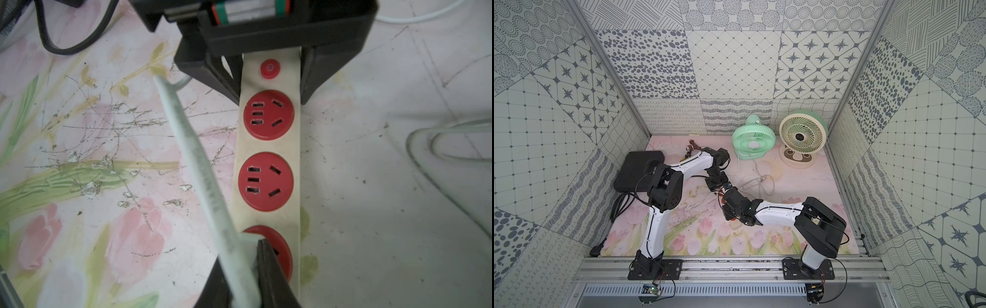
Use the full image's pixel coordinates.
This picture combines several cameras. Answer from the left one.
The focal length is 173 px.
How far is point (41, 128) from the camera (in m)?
0.233
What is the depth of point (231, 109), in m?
0.171
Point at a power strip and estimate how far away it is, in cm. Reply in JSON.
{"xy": [268, 146], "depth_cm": 11.9}
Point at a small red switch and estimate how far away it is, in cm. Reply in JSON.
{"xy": [269, 69], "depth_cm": 13.3}
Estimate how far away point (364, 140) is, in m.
0.137
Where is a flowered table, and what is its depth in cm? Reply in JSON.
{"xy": [372, 200], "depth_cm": 12.7}
